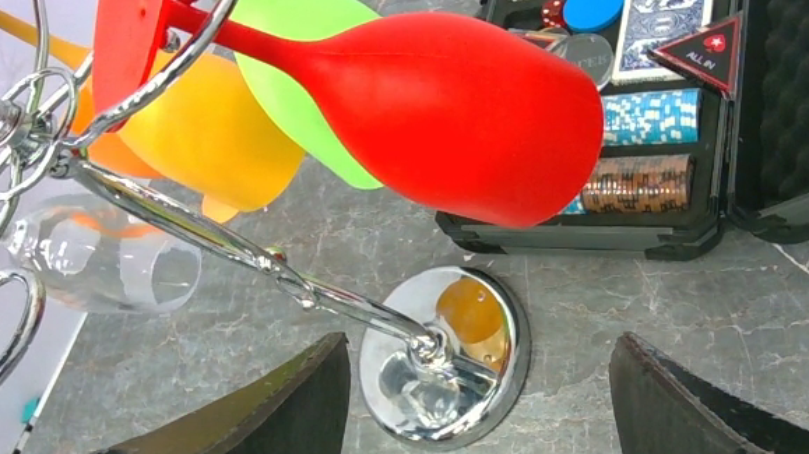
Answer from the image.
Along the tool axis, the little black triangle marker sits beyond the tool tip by 29.5 cm.
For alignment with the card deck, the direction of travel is right.
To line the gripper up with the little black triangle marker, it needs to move 14.5 cm to the right.
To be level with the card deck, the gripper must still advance 35.7 cm.
